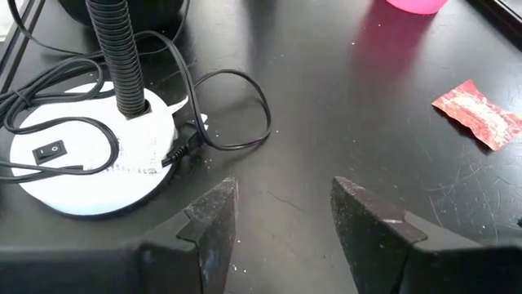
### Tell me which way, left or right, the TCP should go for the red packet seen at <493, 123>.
right

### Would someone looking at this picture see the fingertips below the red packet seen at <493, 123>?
yes

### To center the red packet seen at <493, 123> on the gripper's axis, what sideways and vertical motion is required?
right by 268 mm, down by 30 mm

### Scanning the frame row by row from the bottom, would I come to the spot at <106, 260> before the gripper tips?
yes

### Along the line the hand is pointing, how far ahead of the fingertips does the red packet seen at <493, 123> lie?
about 207 mm

